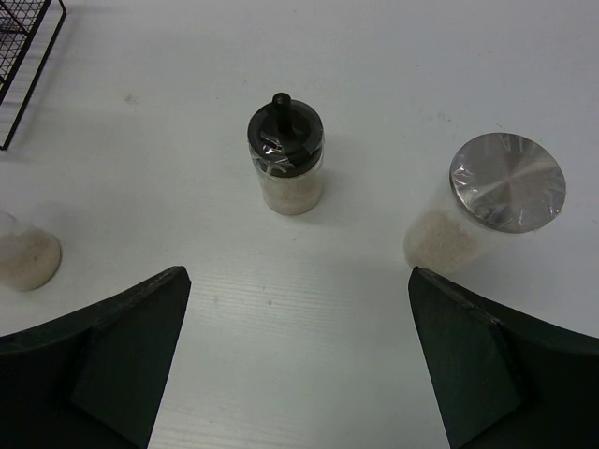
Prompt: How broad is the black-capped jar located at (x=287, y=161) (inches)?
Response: About 2.3 in.

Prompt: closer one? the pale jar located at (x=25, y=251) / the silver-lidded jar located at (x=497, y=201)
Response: the silver-lidded jar

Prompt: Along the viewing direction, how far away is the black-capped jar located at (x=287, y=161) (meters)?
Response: Close to 0.286 m.

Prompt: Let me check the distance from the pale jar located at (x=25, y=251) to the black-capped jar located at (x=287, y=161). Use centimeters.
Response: Close to 25.9 cm.

